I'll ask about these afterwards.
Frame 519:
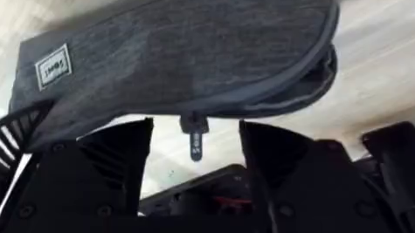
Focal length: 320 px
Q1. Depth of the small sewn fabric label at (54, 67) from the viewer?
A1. 0.220 metres

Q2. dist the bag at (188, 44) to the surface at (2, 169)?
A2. 0.137 metres

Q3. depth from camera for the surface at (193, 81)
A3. 0.187 metres

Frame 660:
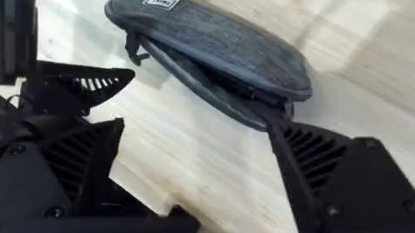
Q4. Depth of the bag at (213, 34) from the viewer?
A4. 0.301 metres

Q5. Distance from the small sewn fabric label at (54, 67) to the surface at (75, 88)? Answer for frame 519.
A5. 0.033 metres

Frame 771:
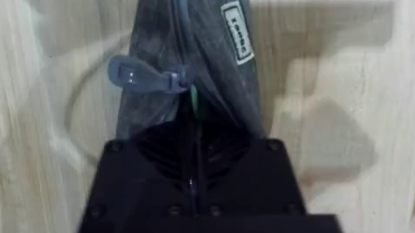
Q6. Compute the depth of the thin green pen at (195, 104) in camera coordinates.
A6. 0.183 metres

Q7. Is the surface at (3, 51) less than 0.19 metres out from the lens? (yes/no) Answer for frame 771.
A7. no

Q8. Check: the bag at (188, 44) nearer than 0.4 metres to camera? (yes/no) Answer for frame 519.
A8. yes

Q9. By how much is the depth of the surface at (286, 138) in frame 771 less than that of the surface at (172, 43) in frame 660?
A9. 0.041 metres

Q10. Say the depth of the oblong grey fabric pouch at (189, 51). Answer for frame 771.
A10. 0.175 metres

